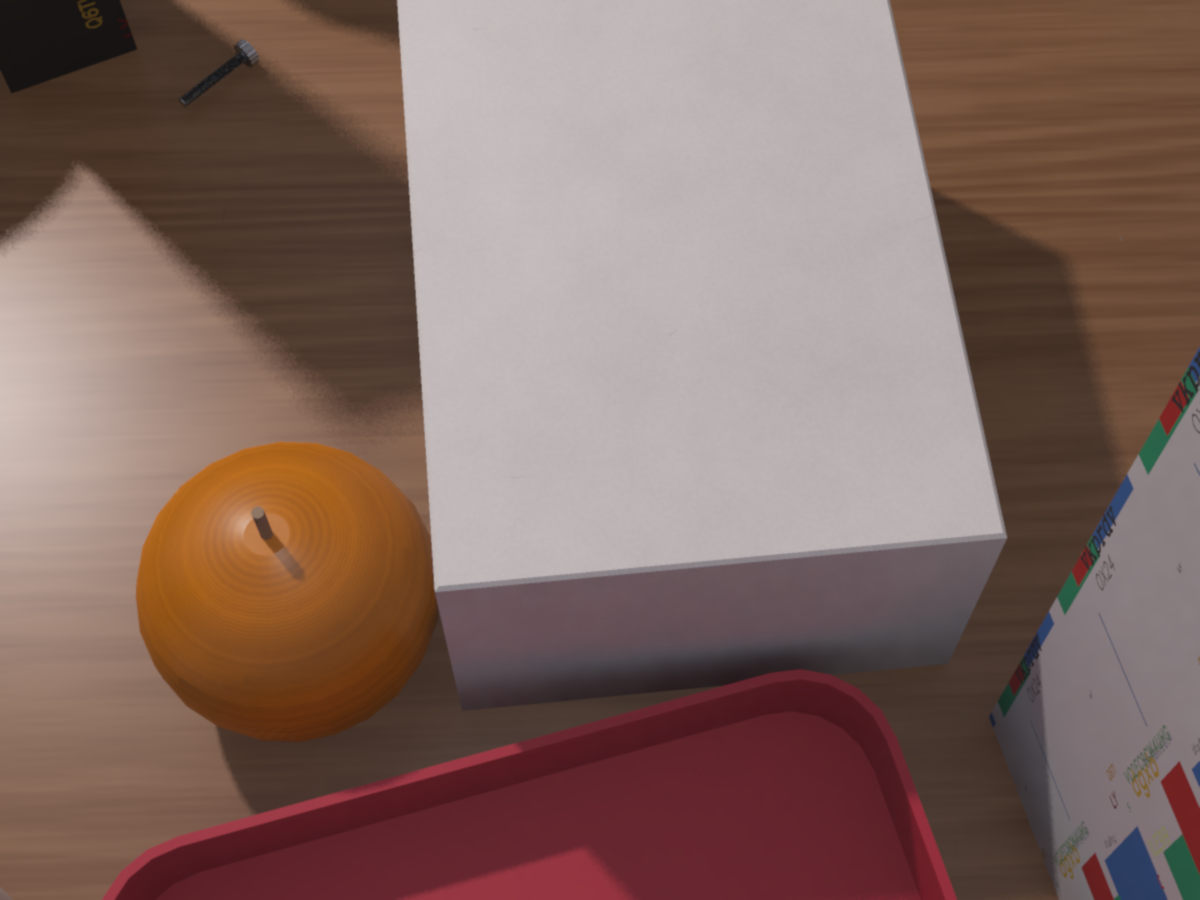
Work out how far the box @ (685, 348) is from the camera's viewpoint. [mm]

Approx. 362 mm

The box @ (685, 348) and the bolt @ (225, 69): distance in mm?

Approx. 180 mm

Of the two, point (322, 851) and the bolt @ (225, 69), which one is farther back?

The bolt @ (225, 69)

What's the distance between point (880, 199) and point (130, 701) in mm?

Approx. 195 mm

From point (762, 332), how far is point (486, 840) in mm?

Approx. 122 mm

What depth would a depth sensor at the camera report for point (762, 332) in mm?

Approx. 364 mm

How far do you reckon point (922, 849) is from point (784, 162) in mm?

Approx. 143 mm

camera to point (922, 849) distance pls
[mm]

Approx. 367 mm

